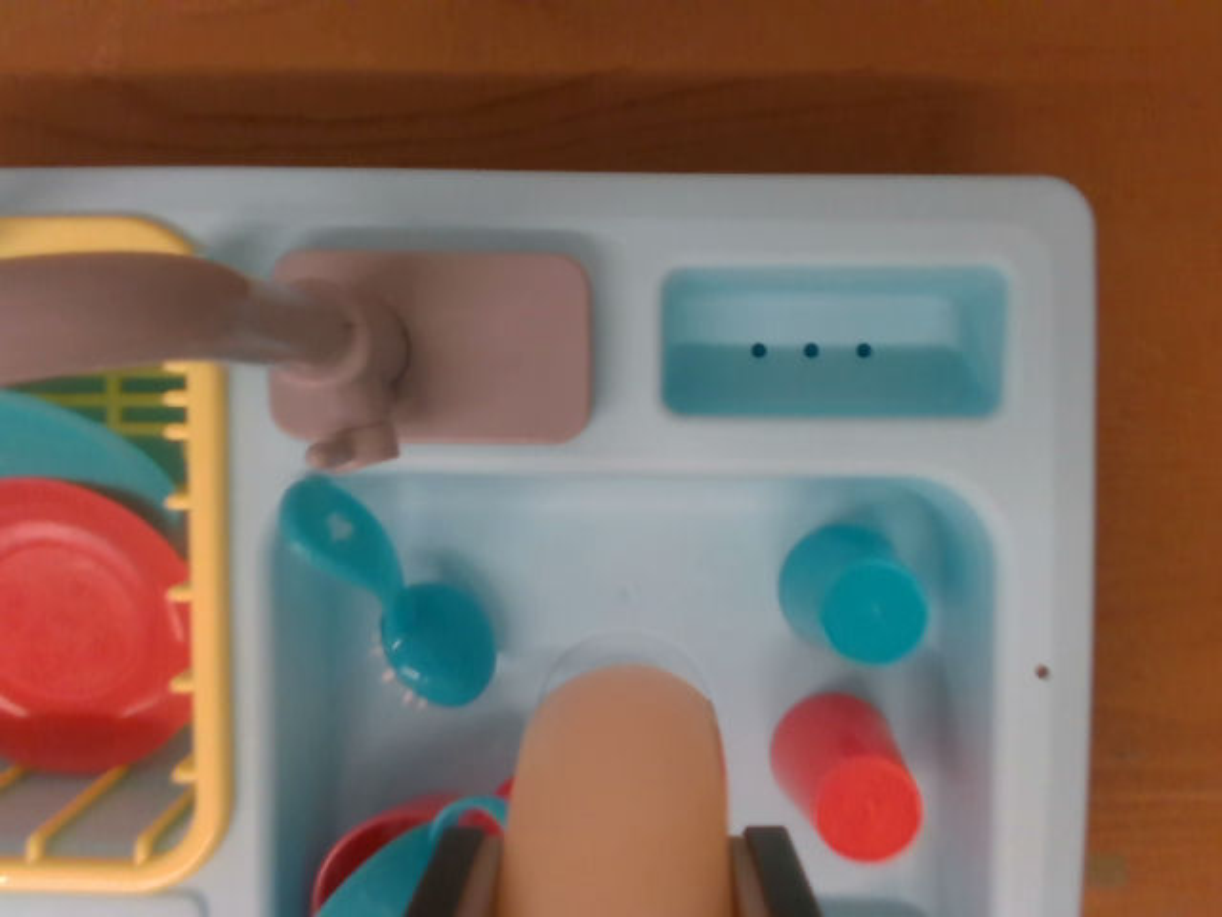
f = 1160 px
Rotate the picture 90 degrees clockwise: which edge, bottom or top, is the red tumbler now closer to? bottom
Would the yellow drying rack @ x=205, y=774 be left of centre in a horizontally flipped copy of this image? no
